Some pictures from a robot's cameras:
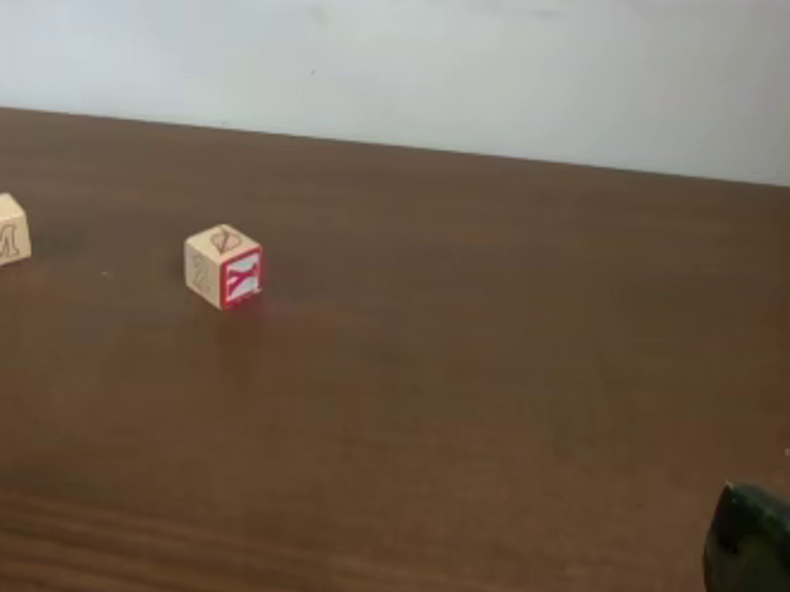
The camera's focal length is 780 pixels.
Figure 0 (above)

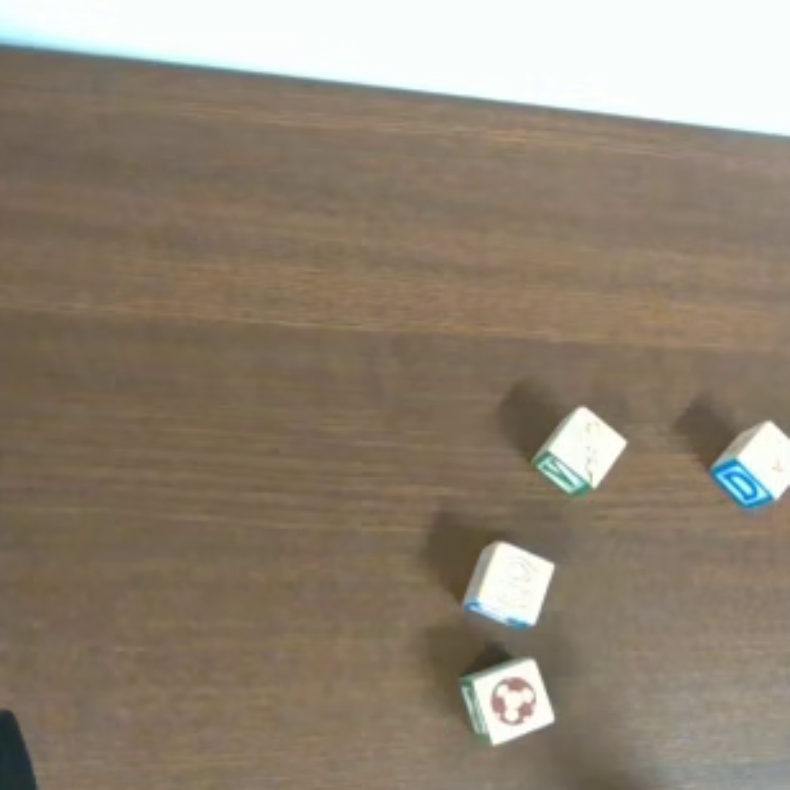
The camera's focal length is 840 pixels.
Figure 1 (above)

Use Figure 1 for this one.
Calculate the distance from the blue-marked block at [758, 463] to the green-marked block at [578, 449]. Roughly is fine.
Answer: 10 centimeters.
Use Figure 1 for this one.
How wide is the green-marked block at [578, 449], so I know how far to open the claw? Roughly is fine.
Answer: 3 centimeters.
